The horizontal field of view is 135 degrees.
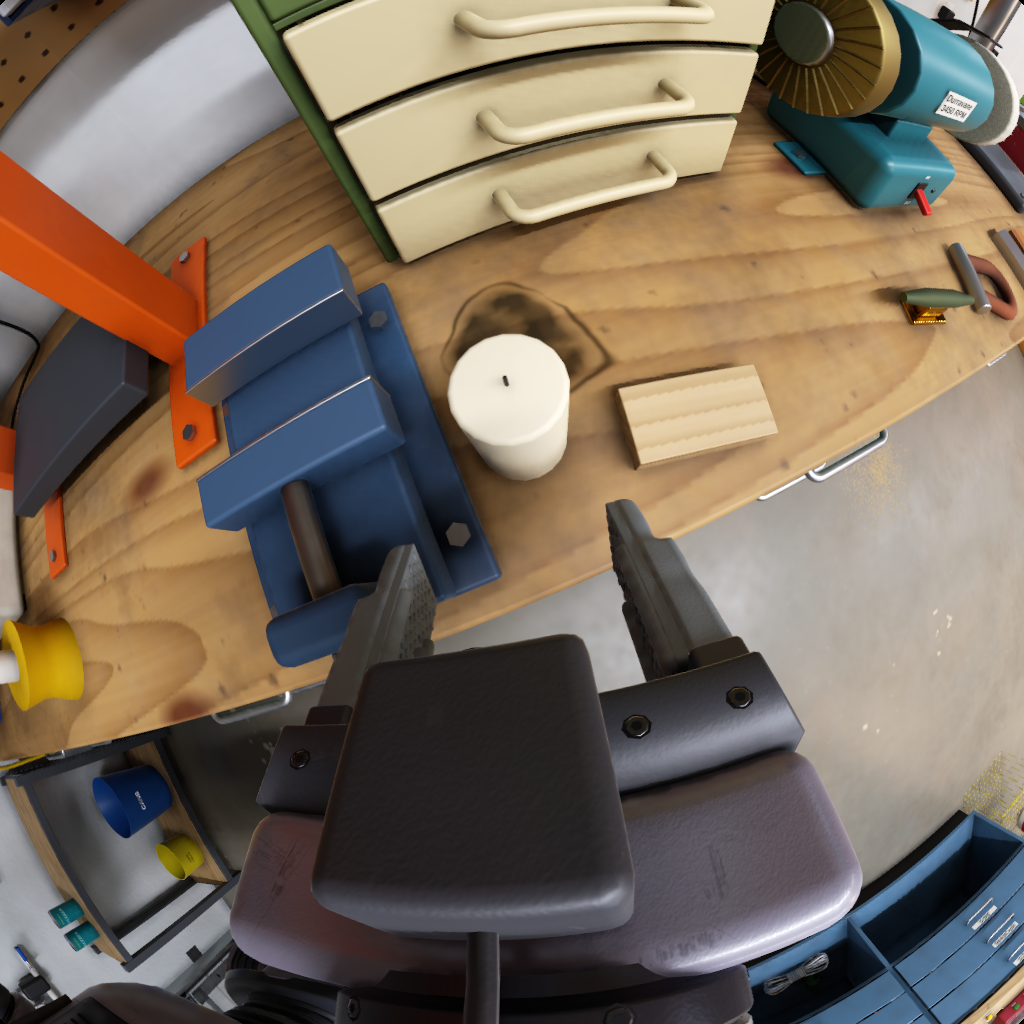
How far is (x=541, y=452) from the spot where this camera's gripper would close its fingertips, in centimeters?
6.0

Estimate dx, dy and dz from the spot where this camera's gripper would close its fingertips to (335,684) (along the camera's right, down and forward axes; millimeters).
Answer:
(-45, 27, -62)

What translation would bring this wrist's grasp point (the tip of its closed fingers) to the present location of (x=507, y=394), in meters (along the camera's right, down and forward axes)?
(-0.003, -0.064, 0.016)

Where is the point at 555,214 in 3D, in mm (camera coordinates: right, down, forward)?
(27, -187, 228)

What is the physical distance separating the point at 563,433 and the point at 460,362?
0.197 ft

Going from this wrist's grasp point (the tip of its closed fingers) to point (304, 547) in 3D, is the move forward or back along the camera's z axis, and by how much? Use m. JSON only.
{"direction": "forward", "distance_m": 0.031}

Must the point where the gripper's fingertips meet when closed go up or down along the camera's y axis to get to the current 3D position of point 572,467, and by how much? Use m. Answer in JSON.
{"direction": "up", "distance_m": 0.042}

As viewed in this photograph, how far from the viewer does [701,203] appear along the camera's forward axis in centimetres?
26.1

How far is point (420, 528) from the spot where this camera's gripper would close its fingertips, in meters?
0.074

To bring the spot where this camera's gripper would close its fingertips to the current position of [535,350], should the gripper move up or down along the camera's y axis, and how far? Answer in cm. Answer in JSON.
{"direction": "up", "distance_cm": 8.4}

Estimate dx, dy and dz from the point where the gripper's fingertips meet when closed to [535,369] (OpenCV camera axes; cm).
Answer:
(0.8, -7.5, 1.6)

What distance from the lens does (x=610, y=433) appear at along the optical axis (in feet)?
0.813

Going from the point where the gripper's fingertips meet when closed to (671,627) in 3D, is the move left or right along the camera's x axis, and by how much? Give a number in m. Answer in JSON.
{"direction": "right", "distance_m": 0.034}

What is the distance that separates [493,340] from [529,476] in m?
0.084

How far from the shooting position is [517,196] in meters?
0.242

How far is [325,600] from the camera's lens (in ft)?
0.554

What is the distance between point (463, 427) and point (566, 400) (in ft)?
0.143

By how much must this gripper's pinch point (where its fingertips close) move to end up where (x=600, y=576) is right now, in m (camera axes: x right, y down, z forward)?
(0.227, 0.150, 0.939)

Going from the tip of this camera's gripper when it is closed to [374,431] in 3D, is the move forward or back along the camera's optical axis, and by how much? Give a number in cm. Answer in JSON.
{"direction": "forward", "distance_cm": 3.2}

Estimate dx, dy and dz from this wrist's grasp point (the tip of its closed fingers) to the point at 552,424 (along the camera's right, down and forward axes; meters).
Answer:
(0.015, -0.051, 0.014)
